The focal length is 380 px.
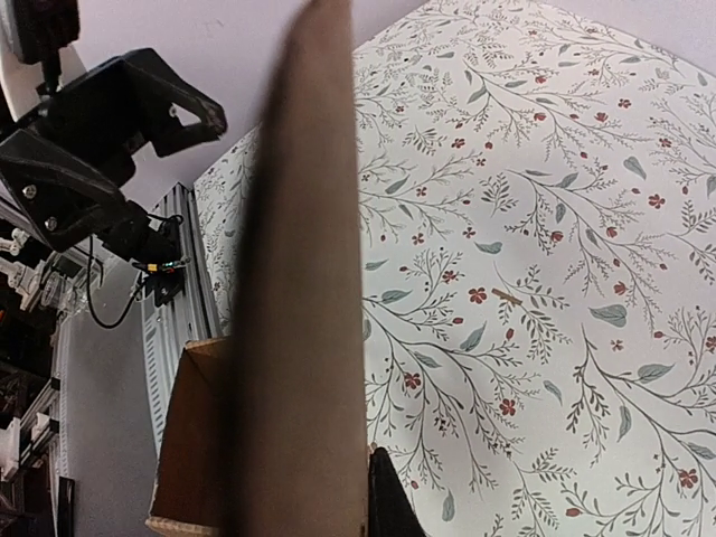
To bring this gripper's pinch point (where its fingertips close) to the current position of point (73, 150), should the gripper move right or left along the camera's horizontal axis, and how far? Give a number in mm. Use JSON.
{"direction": "left", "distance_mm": 157}

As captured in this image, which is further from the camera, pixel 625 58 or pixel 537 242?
pixel 625 58

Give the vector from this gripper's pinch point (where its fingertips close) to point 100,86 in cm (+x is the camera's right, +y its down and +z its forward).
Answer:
(-14.3, -15.1, 6.6)

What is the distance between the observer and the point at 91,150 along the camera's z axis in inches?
6.75

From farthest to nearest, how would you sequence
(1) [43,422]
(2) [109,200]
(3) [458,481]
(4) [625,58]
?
(1) [43,422] > (4) [625,58] > (3) [458,481] > (2) [109,200]

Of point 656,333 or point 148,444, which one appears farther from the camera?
point 148,444

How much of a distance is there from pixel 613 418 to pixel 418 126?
40.3 centimetres

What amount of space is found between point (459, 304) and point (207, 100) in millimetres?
267

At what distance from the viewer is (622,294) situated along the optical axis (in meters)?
0.267

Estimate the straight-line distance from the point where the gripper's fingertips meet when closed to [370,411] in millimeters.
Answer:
253

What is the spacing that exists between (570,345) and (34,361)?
4273 millimetres

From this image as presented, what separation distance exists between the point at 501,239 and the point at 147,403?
52.4 centimetres

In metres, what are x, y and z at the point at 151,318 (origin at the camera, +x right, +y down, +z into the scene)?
(-0.349, 0.086, 0.572)

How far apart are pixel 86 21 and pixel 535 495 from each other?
2.917ft

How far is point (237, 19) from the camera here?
23.02 inches

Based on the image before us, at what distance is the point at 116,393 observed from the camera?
21.07 inches

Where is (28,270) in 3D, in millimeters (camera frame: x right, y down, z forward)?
(-1218, 13, 1036)

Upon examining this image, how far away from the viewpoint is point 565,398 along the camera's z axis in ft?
0.840

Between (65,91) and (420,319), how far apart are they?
32.7 centimetres

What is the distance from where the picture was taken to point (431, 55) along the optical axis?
54.7 centimetres

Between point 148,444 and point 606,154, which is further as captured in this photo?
point 148,444

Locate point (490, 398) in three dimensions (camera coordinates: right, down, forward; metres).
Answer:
(0.106, 0.107, 0.285)

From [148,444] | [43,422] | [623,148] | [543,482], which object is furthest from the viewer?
[43,422]

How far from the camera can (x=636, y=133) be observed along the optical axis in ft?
1.046

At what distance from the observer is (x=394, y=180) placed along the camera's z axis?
449 millimetres

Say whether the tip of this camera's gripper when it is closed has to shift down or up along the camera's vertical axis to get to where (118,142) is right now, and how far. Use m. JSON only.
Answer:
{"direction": "up", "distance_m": 0.126}

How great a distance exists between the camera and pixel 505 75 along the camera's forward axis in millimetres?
447
